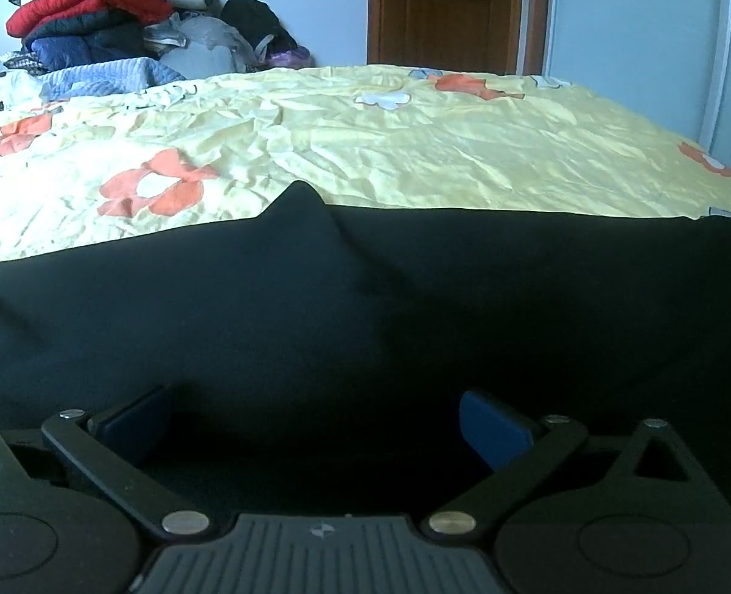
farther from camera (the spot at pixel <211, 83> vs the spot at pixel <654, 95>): the spot at pixel <654, 95>
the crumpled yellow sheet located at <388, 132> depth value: 334 millimeters
